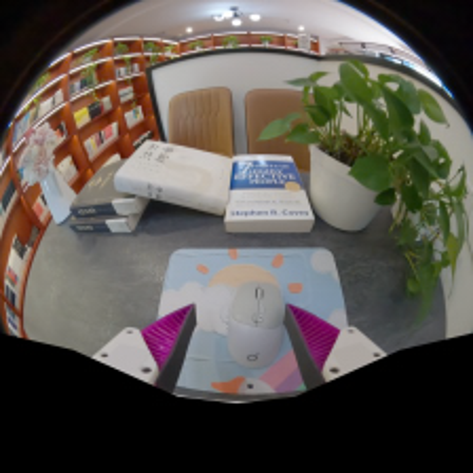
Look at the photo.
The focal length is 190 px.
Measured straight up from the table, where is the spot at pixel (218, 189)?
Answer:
40mm
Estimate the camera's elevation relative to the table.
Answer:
233mm
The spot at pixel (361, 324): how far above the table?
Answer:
0mm
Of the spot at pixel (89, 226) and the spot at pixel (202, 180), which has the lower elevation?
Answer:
the spot at pixel (89, 226)
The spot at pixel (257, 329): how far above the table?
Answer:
42mm
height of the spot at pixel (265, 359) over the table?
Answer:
21mm
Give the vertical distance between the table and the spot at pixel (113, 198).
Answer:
65mm
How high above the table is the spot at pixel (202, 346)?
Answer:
0mm
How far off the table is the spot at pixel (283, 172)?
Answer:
32mm
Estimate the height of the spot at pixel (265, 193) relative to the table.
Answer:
31mm
